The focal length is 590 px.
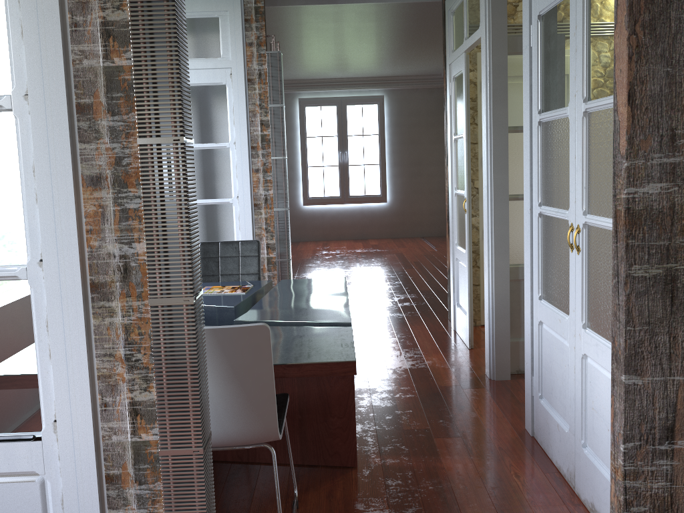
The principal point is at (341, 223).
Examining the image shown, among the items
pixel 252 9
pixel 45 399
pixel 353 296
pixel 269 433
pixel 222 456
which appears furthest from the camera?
pixel 353 296

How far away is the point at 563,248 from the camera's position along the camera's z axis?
2557 mm

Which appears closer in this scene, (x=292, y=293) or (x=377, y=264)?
(x=292, y=293)

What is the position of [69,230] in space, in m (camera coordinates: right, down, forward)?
(-0.69, 0.02, 1.50)

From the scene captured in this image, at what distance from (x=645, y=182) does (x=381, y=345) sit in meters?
3.42

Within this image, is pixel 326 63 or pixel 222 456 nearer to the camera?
pixel 222 456

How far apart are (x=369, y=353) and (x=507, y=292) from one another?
122cm

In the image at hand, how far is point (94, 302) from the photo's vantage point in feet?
4.93

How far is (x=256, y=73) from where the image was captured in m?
4.51

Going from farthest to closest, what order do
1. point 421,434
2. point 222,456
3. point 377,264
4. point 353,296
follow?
point 377,264, point 353,296, point 421,434, point 222,456

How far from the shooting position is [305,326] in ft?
9.46

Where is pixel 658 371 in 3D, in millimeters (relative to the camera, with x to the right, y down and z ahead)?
(775, 363, 1446)

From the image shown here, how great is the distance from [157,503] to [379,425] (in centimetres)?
182

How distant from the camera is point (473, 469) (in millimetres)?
2709

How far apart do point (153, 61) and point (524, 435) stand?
2583mm

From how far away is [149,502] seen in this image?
5.10 feet

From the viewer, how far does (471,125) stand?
16.1 feet

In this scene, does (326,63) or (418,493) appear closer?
(418,493)

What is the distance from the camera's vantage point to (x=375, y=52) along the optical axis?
8461 mm

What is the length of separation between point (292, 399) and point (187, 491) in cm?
127

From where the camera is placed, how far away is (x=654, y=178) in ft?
4.59

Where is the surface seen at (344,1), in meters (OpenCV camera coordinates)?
(0.02, -1.89, 5.05)

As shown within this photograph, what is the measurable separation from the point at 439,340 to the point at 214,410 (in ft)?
9.84
